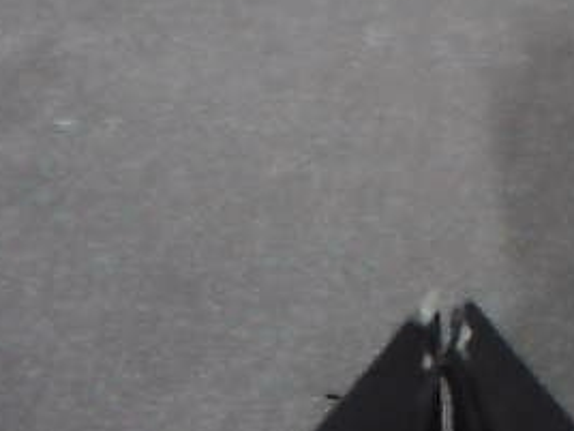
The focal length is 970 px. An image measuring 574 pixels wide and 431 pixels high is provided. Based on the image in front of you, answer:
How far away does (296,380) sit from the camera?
272mm

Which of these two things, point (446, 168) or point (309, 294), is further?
point (446, 168)

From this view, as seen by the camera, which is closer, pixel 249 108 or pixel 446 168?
pixel 446 168

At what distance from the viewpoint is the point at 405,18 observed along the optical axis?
1.375 ft

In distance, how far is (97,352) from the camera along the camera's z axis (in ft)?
0.94

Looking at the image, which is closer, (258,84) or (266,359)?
(266,359)

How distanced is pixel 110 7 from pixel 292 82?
104 millimetres

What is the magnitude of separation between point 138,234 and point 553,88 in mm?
167

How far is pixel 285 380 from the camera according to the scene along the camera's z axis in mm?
272

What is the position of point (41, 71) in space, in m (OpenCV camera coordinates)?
(-0.095, -0.057, 0.401)

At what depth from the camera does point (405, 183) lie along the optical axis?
332 millimetres

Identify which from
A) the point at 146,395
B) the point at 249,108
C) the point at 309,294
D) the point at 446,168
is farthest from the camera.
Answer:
the point at 249,108

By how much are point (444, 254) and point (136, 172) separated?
0.368ft

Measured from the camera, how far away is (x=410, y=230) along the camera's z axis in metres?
0.31

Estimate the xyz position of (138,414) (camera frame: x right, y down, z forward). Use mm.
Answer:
(-37, 50, 268)

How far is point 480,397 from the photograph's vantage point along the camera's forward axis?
0.312 ft

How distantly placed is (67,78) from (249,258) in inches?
5.21

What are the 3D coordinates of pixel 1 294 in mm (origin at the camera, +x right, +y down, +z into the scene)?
(-82, 22, 306)

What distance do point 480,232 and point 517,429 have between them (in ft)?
0.74

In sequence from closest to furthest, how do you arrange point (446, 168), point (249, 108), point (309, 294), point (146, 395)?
point (146, 395) → point (309, 294) → point (446, 168) → point (249, 108)

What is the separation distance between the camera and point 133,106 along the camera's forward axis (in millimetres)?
379

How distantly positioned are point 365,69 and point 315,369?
15.3cm

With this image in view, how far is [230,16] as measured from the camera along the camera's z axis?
42.9cm
